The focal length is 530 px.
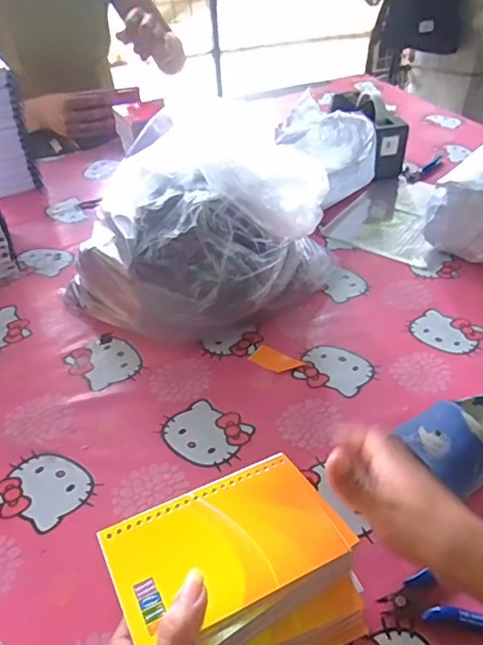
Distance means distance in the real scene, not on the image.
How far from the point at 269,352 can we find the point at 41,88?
101.3cm

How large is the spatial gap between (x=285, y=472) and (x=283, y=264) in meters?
0.31

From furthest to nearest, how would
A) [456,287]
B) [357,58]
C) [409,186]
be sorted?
[357,58] → [409,186] → [456,287]

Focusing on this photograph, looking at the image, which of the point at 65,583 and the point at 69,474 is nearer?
the point at 65,583

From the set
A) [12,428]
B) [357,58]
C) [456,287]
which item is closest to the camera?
[12,428]

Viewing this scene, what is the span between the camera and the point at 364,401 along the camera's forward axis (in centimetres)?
55.1

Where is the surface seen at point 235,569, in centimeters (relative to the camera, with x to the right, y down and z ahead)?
(-0.4, 14.5, 30.3)

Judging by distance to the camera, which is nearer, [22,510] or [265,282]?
[22,510]

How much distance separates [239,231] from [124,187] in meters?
0.15

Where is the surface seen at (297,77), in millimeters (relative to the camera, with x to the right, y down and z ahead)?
(205, -884, 1981)

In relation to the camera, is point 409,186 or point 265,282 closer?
point 265,282

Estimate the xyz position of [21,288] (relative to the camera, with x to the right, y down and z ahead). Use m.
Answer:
(-0.290, -0.044, 0.719)

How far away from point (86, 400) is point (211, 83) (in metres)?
1.56

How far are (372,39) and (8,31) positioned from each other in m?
1.42

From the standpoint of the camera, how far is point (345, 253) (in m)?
0.76

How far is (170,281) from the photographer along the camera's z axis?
56.2 cm

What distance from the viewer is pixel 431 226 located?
0.75 m

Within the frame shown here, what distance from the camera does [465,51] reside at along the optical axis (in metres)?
1.95

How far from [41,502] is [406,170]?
2.717ft

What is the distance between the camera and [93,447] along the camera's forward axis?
51.7 centimetres

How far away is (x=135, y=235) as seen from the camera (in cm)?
56.5

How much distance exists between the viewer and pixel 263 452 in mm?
505

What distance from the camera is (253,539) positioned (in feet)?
1.04
